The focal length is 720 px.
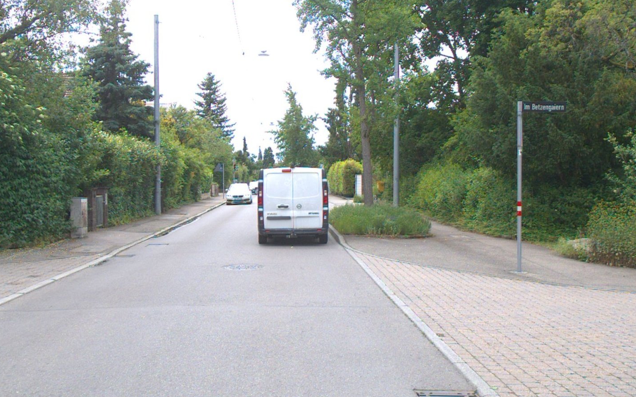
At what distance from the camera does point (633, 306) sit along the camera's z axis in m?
10.9

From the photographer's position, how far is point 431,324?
330 inches

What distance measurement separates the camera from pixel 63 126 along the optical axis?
20.2 metres

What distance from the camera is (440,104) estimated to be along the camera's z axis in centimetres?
3718

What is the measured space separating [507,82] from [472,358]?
52.5 ft

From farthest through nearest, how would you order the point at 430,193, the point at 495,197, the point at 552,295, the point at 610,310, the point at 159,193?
the point at 159,193 → the point at 430,193 → the point at 495,197 → the point at 552,295 → the point at 610,310

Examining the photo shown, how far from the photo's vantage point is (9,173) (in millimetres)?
16334

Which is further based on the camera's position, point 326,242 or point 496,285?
point 326,242

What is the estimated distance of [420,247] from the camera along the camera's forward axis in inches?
696

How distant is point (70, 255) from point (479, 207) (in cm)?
1362

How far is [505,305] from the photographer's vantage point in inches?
402

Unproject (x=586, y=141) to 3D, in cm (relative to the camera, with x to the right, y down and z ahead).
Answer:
(754, -152, 2048)

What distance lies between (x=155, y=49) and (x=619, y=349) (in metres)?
30.1

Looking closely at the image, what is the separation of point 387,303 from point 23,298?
5314 mm

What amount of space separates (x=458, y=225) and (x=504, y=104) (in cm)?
570

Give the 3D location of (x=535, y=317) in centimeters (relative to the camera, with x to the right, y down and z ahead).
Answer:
(277, 145, 927)

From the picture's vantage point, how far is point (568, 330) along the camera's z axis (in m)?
8.63

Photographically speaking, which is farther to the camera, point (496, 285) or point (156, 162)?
point (156, 162)

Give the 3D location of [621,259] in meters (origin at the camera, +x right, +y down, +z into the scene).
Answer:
(6.48, 1.24, 15.60)

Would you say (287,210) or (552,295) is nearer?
(552,295)

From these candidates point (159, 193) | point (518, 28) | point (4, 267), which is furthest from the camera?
point (159, 193)

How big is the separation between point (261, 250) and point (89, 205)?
8670mm

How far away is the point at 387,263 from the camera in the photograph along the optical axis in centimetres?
1474
